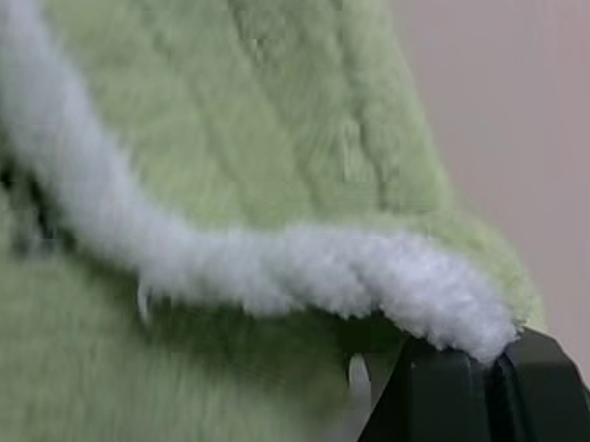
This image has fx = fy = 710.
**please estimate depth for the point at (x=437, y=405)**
Somewhere near 2.6 inches.

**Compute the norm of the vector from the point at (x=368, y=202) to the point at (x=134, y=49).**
My estimate is 1.4 inches.

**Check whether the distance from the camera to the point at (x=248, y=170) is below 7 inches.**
Yes.

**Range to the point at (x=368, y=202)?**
Approximately 3.8 inches.

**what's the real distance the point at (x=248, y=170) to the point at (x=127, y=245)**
Looks like 0.8 inches.

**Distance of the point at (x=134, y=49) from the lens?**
Looks like 3.2 inches.

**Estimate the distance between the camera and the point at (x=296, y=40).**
3.8 inches.

